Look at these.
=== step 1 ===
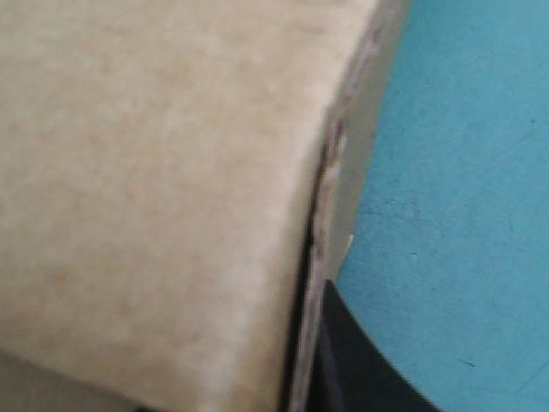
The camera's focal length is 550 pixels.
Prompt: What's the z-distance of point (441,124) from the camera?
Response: 272 mm

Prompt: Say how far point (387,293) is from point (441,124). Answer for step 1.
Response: 89 mm

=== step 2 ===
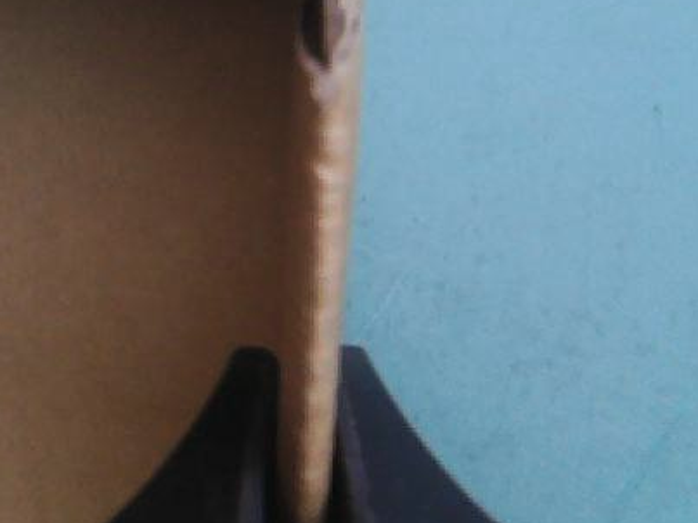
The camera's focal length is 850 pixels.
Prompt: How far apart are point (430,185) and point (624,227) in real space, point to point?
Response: 54 mm

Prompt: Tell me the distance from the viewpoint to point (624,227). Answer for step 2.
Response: 241 mm

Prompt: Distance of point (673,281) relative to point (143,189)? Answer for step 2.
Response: 156 mm

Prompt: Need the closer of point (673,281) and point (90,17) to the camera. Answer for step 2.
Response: Point (90,17)

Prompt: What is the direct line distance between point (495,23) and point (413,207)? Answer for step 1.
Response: 112 mm

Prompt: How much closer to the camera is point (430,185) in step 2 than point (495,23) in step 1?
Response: 49 mm

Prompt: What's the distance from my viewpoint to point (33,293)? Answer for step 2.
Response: 147 mm

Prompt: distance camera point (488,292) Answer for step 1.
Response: 246 mm

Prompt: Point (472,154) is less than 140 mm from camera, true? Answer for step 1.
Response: Nope

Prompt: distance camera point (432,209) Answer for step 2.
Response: 237 mm

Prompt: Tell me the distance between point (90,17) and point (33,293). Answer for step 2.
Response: 49 mm

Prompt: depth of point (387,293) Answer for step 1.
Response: 249 mm

